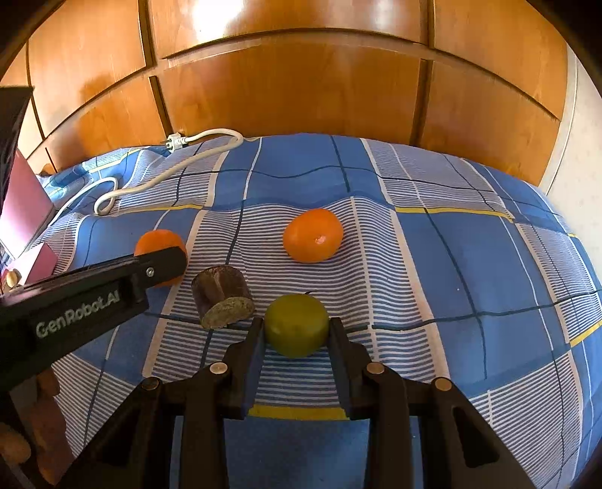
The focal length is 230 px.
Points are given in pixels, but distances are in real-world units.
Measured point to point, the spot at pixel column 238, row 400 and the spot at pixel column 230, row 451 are 5.1 centimetres apart.
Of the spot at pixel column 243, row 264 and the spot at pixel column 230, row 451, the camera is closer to the spot at pixel column 230, row 451.
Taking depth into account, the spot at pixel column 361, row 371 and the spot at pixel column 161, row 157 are 37.2 centimetres apart.
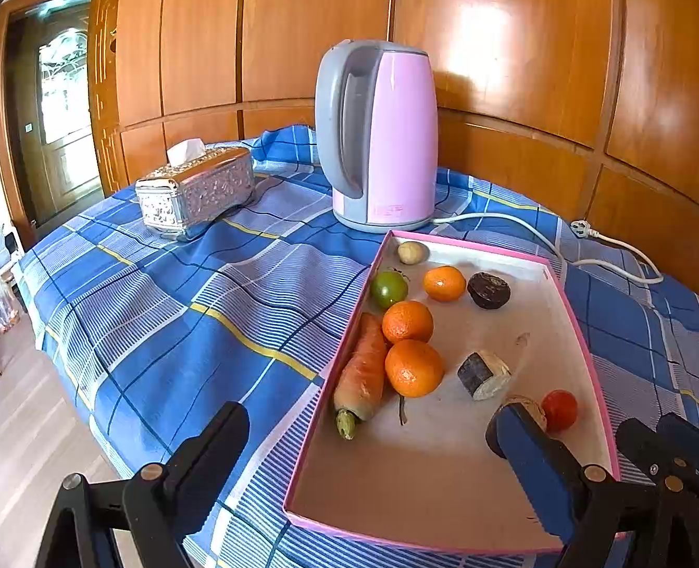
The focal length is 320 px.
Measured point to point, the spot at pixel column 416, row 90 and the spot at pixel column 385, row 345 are 28.9 centimetres apart.
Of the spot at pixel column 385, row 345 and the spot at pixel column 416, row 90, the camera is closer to the spot at pixel column 385, row 345.
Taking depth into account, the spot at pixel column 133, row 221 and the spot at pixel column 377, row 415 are 55.8 centimetres apart.
